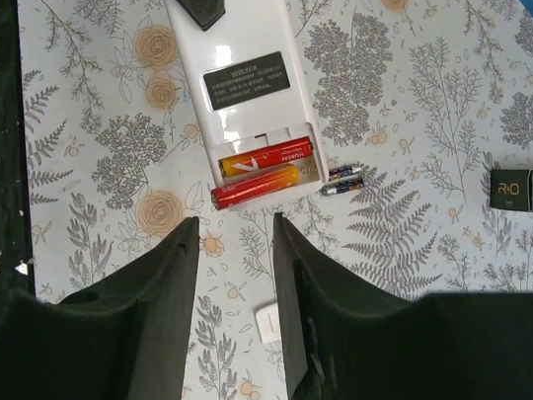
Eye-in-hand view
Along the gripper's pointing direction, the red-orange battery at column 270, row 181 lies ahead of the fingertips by 3.2 centimetres.
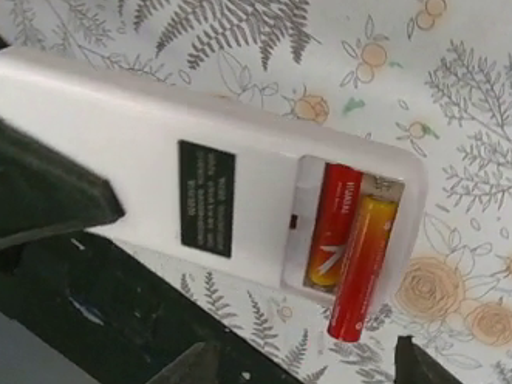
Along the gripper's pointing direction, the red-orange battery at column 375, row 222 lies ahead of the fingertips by 3.6 centimetres.
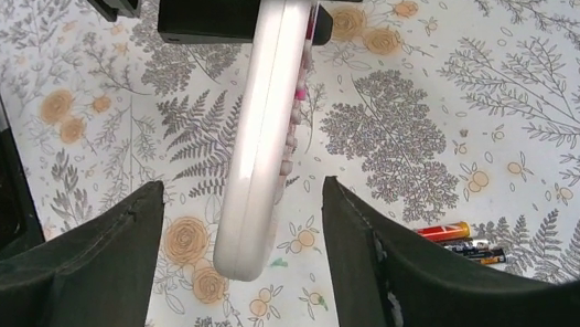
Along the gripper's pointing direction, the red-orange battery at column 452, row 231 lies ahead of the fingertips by 5.7 centimetres.
